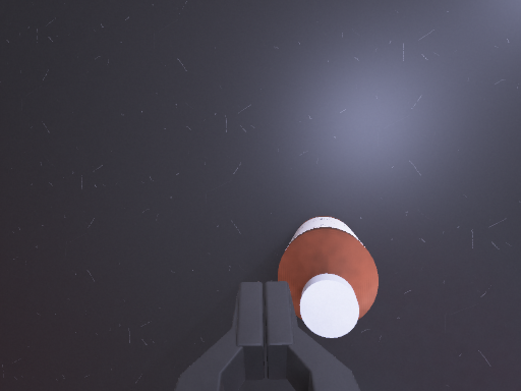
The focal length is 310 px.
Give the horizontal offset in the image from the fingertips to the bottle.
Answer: 0.034 meters right
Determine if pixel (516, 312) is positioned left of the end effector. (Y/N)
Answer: N
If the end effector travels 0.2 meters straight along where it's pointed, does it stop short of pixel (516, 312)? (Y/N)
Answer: N
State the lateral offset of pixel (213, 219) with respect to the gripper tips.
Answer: 0.056 meters left
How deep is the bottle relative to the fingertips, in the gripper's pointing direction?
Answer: 0.012 meters
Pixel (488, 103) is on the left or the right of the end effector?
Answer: Right
